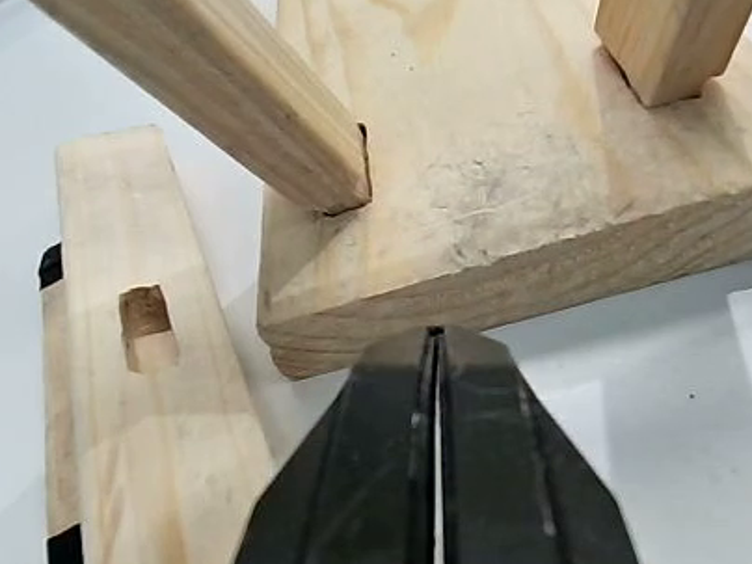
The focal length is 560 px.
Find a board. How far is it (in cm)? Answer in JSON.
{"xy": [175, 464], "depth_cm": 11.6}
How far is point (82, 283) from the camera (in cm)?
15.8
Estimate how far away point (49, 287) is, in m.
0.18
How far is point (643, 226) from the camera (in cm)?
12.4
